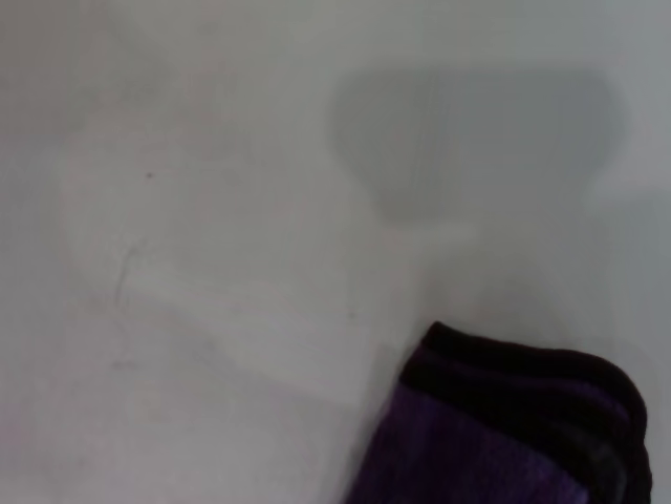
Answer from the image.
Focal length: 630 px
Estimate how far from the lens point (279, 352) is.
About 21.9cm.
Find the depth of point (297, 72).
About 21.8cm.
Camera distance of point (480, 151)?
About 22.7cm.
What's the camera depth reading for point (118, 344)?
About 21.4cm.
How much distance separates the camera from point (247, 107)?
About 21.6cm.
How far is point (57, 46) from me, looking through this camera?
About 20.5cm.
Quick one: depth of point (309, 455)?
About 22.2cm.
